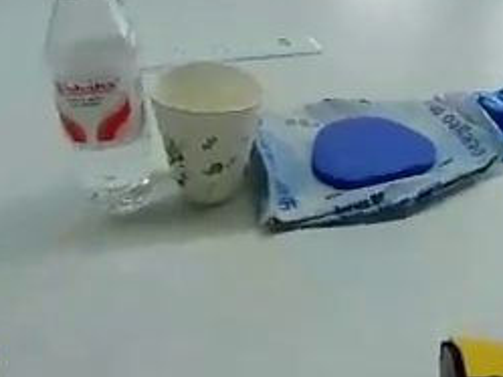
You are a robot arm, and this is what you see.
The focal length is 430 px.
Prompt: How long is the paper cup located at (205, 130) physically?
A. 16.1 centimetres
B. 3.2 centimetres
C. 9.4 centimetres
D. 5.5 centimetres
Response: C. 9.4 centimetres

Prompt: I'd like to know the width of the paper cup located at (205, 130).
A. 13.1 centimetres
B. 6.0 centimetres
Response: B. 6.0 centimetres

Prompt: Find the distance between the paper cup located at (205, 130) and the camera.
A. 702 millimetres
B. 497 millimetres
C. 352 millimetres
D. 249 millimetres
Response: D. 249 millimetres

